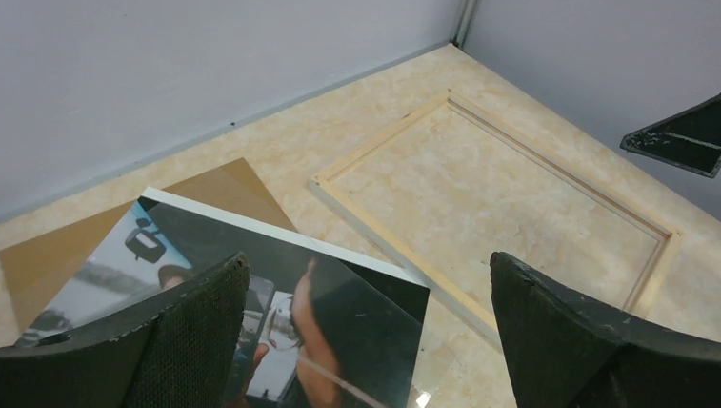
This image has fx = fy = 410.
The z-distance from the camera to the spot at pixel (530, 236) is 22.6 in.
The distance between the lens and the spot at pixel (441, 254) is 21.3 in.
Of the spot at pixel (5, 325) and the spot at pixel (166, 188), the lower depth value goes to the spot at pixel (5, 325).
